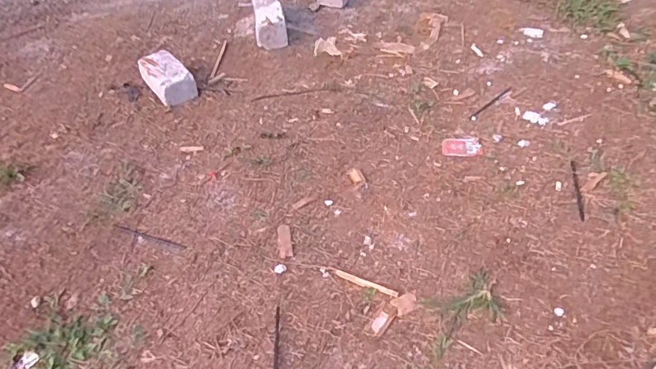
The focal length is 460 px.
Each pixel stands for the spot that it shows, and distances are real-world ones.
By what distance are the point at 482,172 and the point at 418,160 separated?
0.15m

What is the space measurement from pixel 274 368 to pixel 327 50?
40.42 inches

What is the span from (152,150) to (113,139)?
0.12 m

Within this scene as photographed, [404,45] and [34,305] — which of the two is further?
[404,45]

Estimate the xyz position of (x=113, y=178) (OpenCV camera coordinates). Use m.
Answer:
(-0.507, -0.014, 1.092)

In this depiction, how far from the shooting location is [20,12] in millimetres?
1808

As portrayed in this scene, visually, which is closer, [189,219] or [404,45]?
[189,219]

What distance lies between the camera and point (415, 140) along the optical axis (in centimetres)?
114.7

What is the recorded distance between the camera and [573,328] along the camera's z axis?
749 millimetres

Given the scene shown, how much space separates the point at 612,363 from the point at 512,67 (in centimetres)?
89.3

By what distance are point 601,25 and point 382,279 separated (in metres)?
1.18

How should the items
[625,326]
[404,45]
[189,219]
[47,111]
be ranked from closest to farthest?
[625,326]
[189,219]
[47,111]
[404,45]

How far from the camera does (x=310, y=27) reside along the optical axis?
1576 millimetres

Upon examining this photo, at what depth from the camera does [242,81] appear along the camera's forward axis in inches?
54.28

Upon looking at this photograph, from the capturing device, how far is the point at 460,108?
1243 millimetres

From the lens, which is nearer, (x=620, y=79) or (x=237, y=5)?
(x=620, y=79)

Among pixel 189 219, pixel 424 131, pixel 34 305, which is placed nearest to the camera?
pixel 34 305

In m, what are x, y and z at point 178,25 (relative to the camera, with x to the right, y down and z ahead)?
(-0.514, -0.548, 1.590)

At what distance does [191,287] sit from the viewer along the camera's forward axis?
87.0 centimetres

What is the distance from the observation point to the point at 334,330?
788 mm

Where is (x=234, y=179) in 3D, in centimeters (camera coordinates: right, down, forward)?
(-21.9, -1.2, 107.7)

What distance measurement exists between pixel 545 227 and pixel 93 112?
46.51 inches

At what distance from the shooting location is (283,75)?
4.582 feet
